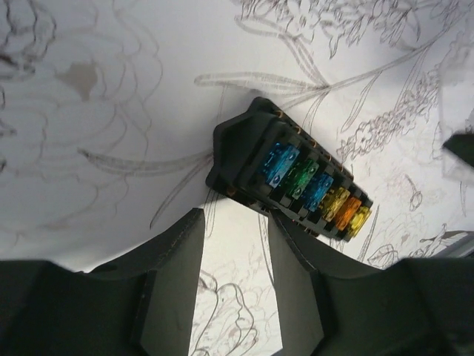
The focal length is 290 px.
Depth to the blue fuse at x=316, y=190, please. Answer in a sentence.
From the viewpoint of this photo, the blue fuse at x=316, y=190 is 141mm away.
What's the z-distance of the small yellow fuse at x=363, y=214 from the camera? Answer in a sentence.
Looking through the camera, the small yellow fuse at x=363, y=214 is about 170mm away.
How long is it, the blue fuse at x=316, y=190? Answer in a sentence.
From one end to the other, the blue fuse at x=316, y=190 is roughly 19mm.
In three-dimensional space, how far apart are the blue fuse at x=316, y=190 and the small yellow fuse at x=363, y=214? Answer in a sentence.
Measured point to point, the blue fuse at x=316, y=190 and the small yellow fuse at x=363, y=214 are 48mm apart.
